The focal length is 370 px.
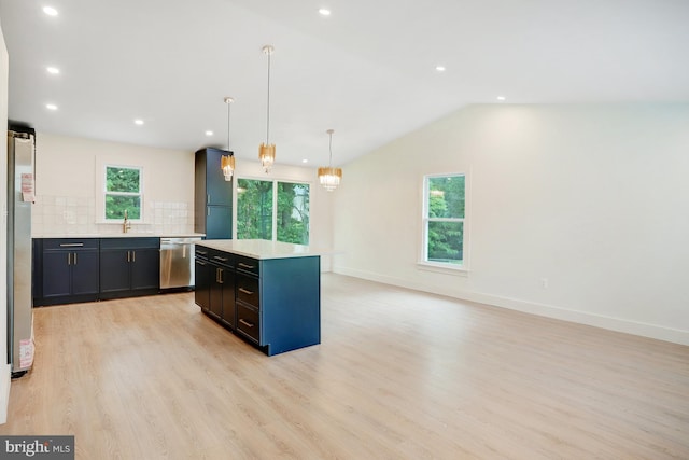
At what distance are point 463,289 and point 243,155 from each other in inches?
174

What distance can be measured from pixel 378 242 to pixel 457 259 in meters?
1.72

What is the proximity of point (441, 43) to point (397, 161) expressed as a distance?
11.6 feet

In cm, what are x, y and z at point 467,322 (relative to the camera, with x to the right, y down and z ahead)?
(146, 110, 434)

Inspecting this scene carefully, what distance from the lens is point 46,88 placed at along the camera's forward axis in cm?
399

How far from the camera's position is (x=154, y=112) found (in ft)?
15.6

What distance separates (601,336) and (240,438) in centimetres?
381

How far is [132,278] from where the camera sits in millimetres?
5316

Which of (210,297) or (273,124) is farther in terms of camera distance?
(273,124)

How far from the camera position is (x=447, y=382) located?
8.95 ft

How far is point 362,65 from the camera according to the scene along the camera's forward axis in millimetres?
4152

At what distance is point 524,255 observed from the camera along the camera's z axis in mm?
4934

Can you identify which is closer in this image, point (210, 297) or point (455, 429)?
point (455, 429)

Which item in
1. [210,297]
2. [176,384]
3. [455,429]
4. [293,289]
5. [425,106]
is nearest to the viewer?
[455,429]

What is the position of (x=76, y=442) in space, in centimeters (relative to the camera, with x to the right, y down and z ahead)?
(-142, 112, 194)

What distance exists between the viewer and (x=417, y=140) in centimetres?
633

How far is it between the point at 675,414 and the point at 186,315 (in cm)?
456

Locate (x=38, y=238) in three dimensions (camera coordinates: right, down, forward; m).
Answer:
(-3.88, 0.11, 4.64)

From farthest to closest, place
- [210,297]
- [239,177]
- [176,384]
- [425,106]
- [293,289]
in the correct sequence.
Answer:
[239,177] > [425,106] > [210,297] > [293,289] > [176,384]

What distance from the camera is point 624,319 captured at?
4.07 metres

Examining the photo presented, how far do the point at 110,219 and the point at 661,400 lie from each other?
666 cm

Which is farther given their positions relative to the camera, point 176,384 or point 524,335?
point 524,335

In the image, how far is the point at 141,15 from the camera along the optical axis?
3047 millimetres
